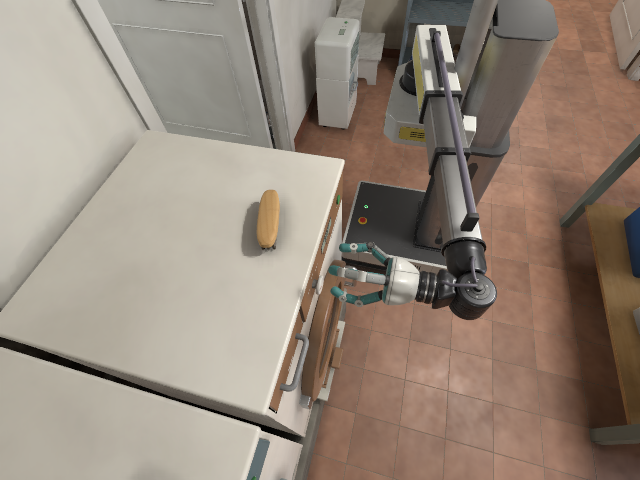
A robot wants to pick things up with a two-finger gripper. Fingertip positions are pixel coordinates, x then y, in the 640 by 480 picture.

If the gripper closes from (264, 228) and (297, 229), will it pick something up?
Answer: No

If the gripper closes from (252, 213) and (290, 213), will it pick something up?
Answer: Yes

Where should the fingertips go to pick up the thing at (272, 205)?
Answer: [[255, 223], [284, 223]]

